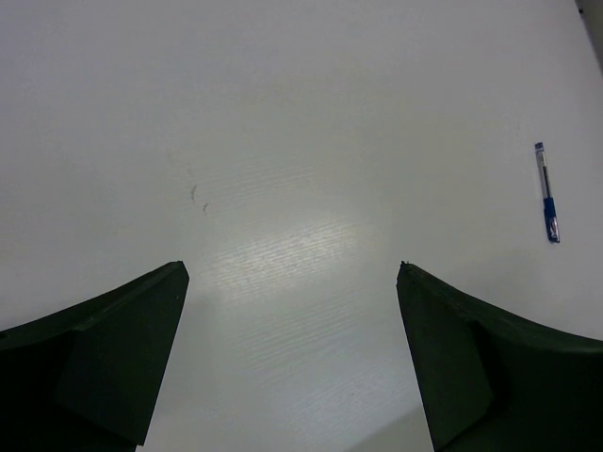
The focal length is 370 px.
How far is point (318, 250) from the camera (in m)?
0.371
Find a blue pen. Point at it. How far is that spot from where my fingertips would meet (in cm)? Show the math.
Where the fingertips would meet: at (288, 272), depth ≈ 14.9 cm
Blue pen: at (549, 204), depth ≈ 52.3 cm
Forward = object depth − fingertip depth = 52.3 − 14.9 = 37.4 cm
Right of the fingertips ≈ 35.7 cm
Down from the fingertips ≈ -4.9 cm
Straight-line distance = √(forward² + right² + down²) = √(37.4² + 35.7² + (-4.9)²) = 51.9 cm
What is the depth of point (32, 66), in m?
0.296
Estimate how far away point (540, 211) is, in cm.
52.0
